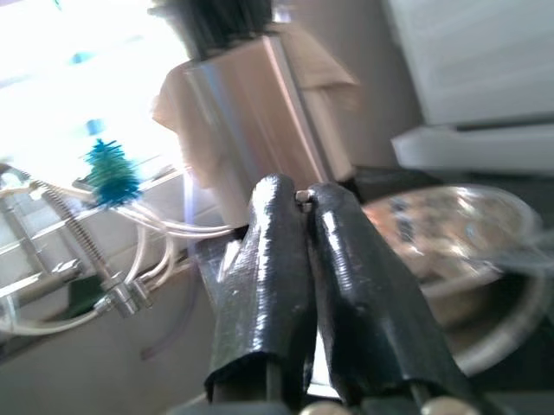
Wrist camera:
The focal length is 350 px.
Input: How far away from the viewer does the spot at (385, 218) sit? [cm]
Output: Around 29.2cm.
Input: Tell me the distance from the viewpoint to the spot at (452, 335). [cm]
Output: It's about 19.5cm away.
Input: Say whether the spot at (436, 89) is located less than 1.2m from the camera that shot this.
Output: Yep.
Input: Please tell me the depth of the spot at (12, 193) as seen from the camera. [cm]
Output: Roughly 48.6cm.
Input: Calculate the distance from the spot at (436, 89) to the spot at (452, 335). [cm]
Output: approx 41.2cm
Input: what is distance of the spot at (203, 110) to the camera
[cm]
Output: 44.9cm from the camera.
